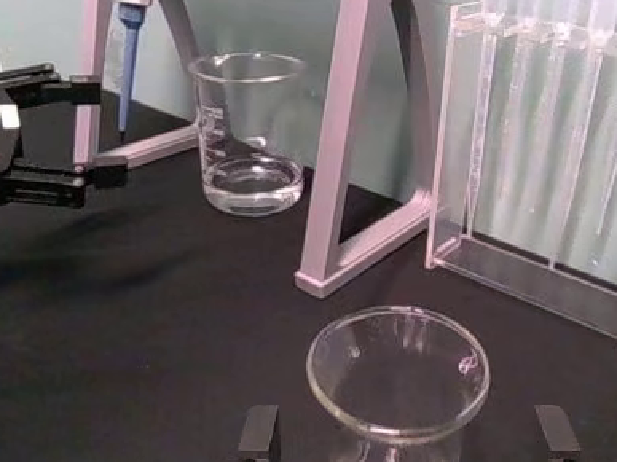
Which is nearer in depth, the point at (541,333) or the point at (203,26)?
point at (541,333)
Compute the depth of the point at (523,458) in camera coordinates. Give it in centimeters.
30.5
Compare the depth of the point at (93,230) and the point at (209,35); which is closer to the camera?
point at (93,230)
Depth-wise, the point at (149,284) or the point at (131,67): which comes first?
point at (149,284)
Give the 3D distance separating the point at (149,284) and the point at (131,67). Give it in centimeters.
18.2
